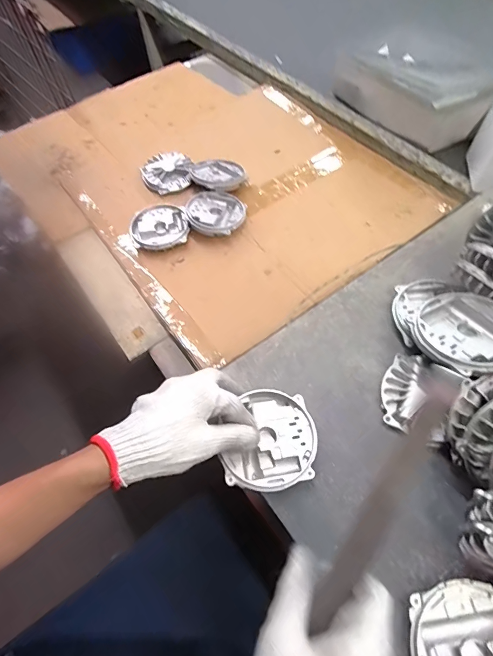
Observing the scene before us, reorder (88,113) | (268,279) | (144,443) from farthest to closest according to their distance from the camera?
(88,113), (268,279), (144,443)

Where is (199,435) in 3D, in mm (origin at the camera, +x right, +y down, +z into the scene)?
(-44, 100, 356)

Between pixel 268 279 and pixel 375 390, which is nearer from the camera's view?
pixel 375 390

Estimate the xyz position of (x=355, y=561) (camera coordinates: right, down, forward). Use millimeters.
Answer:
(78, 167, 274)

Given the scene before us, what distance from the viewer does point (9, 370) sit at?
1213mm

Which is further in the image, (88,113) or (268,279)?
(88,113)

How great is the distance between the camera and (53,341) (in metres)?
1.240

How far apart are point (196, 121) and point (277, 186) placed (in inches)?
12.76

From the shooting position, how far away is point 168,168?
0.795m

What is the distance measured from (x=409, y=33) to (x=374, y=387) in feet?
5.296

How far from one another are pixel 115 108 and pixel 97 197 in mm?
318

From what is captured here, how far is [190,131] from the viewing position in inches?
36.84

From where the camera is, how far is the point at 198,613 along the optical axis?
45.6 cm

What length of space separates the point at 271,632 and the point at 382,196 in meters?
0.728

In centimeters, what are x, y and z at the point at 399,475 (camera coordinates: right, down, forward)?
(11.1, 10.7, 27.6)

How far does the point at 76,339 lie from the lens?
125.7 cm

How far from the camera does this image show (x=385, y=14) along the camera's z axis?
5.134ft

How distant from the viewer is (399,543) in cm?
39.1

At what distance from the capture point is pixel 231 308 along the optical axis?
62.9 cm

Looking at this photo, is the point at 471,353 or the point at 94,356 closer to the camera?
the point at 471,353

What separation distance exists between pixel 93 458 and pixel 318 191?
0.652m

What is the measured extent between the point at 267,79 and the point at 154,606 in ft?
3.681

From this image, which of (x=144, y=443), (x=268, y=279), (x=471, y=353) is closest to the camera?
(x=144, y=443)
